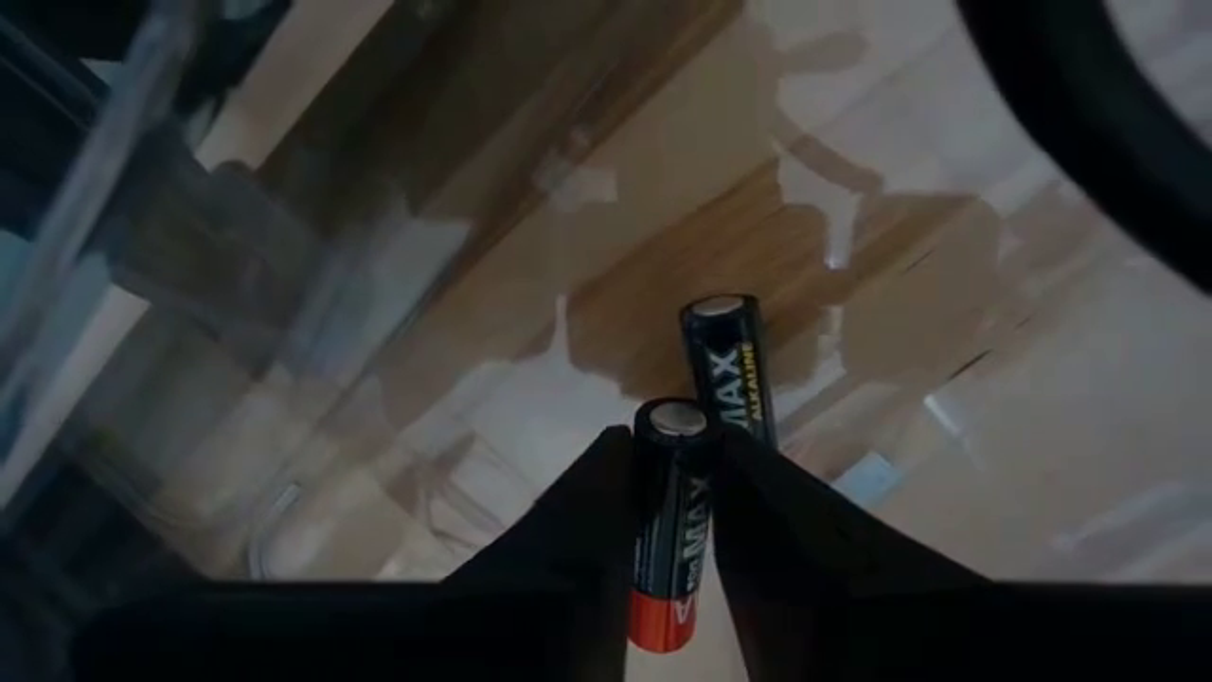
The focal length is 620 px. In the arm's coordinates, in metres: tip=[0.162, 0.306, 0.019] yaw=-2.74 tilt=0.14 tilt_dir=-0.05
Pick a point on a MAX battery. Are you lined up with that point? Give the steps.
MAX battery: pixel (671, 497)
Going straight down, the gripper lands at: (666, 453)
Error right in the image ≈ 0.001 m
Error up in the image ≈ 0.001 m
Image right, in the arm's axes = (cos(yaw), sin(yaw)) = (cos(-2.74), sin(-2.74)) = (-0.920, -0.391)
Image up, in the arm's axes = (-sin(yaw), cos(yaw)) = (0.391, -0.920)
Move = error right × image right + error up × image up = 0.001 × (-0.920, -0.391) + 0.001 × (0.391, -0.920) = (-0.001, -0.001) m
New position = tip + move = (0.162, 0.306) + (-0.001, -0.001) = (0.161, 0.305) m
Length of the move = √((-0.001)² + (-0.001)²) = 0.001 m
Lined up (within 0.02 m)? 0.001 < 0.02, so yes
